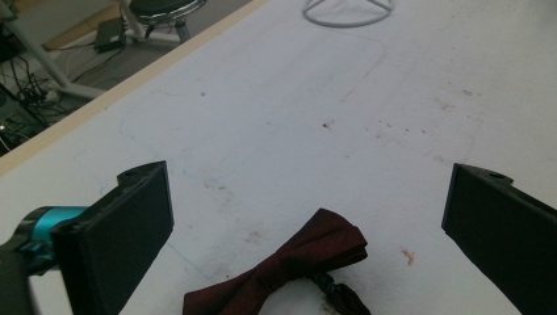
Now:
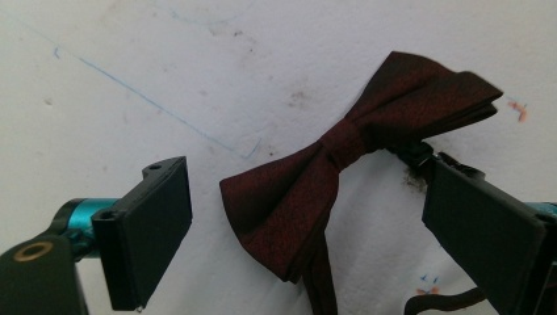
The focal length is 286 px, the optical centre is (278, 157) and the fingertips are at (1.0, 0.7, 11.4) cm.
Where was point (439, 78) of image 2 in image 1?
[343, 229]
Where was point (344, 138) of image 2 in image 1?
[270, 267]
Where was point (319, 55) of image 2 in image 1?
[273, 207]
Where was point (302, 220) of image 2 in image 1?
out of view
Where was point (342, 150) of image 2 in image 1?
[268, 275]
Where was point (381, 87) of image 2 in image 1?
[304, 232]
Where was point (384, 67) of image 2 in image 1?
[312, 219]
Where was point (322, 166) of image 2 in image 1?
[251, 286]
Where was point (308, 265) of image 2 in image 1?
out of view
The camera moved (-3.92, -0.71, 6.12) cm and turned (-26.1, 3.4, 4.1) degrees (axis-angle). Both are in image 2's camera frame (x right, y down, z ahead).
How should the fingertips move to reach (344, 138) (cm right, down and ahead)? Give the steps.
Same point in image 1: (270, 267)
Lens distortion: small
Without the rotation = (270, 267) rotated by (26.1, -3.4, -4.1) degrees = (257, 133)
Disparity in x = 257 - 344 = -87 px
Pixels from centre = 257 - 278 = -21 px
Depth = (focal length * move right - pixels from centre * move ahead) / disparity = (286 * (-3.92) - (-21) * 6.12) / (-87) = (-1121.12 - (-128.52)) / (-87) = -992.6 / (-87) = 11.4 cm
Right of the camera = (x - centre x) * depth / focal length = (344 - 278) * 11.4 / 286 = 2.6 cm
Down from the camera = (y - centre y) * depth / focal length = (138 - 157) * 11.4 / 286 = -0.8 cm
From the fingertips = (right, down, depth) - fingertips = (2.6, -0.8, 11.4) - (1.0, 0.7, 11.4) = (1.6, -1.5, 0.0) cm
Would the fingertips close on that exact spot? maybe
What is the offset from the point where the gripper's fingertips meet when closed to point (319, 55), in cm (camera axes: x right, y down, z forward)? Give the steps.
Same point in image 1: (273, 207)
Lens distortion: small
Without the rotation = (273, 207) rotated by (26.1, -3.4, -4.1) degrees = (254, 75)
Disparity in x = 254 - 319 = -65 px
Pixels from centre = 254 - 278 = -24 px
Depth = (focal length * move right - pixels from centre * move ahead) / disparity = (286 * (-3.92) - (-24) * 6.12) / (-65) = (-1121.12 - (-146.88)) / (-65) = -974.24 / (-65) = 15.0 cm
Right of the camera = (x - centre x) * depth / focal length = (319 - 278) * 15.0 / 286 = 2.2 cm
Down from the camera = (y - centre y) * depth / focal length = (55 - 157) * 15.0 / 286 = -5.3 cm
From the fingertips = (right, down, depth) - fingertips = (2.2, -5.3, 15.0) - (1.0, 0.7, 11.4) = (1.2, -6.0, 3.6) cm
Would the fingertips close on that exact spot? no
